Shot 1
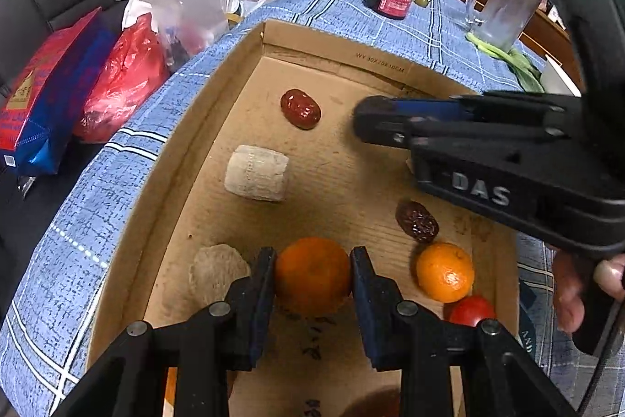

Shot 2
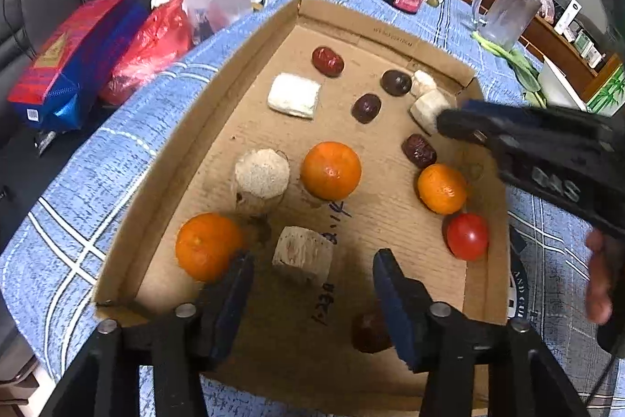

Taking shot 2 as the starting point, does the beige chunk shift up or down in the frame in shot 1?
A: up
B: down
A
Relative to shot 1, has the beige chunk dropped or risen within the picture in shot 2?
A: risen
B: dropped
B
